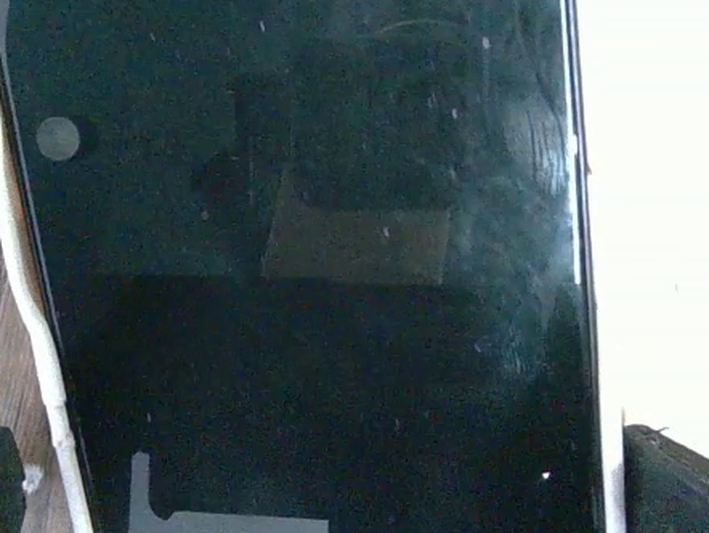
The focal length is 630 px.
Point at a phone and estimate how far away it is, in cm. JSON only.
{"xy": [297, 217], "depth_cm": 8.6}
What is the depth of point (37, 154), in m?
0.087
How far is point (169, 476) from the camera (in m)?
0.094
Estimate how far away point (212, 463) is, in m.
0.093
